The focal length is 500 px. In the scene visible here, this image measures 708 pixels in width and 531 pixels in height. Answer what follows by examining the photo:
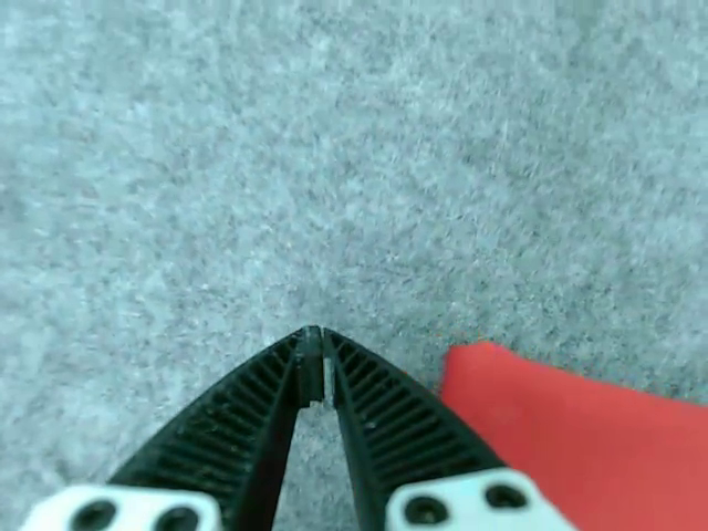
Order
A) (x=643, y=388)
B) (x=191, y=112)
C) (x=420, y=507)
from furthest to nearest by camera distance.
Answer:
(x=643, y=388), (x=191, y=112), (x=420, y=507)

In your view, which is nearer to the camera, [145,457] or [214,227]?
[145,457]

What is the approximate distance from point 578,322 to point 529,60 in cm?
7.0

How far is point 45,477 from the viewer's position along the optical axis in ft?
0.401

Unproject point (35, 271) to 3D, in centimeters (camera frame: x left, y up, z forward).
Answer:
(7.0, -0.3, 11.6)

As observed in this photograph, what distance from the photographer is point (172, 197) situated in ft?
0.387

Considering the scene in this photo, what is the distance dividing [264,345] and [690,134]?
0.412 ft

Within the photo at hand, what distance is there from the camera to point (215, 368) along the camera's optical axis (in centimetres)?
12.4

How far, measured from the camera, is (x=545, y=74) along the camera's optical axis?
0.417 ft

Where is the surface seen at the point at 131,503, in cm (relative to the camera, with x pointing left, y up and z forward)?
(3.1, -3.6, 7.4)

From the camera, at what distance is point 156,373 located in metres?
0.123

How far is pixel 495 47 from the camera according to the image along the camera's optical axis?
124 millimetres

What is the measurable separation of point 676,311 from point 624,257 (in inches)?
0.90

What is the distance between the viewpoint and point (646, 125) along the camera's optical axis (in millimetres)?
133

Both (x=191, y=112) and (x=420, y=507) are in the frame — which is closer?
(x=420, y=507)

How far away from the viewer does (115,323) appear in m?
0.120

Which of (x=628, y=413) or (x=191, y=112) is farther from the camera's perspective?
(x=628, y=413)

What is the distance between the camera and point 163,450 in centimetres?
8.7

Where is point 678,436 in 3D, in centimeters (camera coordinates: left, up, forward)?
(-9.7, -5.1, 14.4)

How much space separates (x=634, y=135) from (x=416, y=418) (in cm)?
9.7

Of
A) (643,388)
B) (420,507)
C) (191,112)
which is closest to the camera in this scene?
(420,507)

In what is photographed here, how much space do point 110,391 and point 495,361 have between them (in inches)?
3.84

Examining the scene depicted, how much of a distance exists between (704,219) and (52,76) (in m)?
0.168
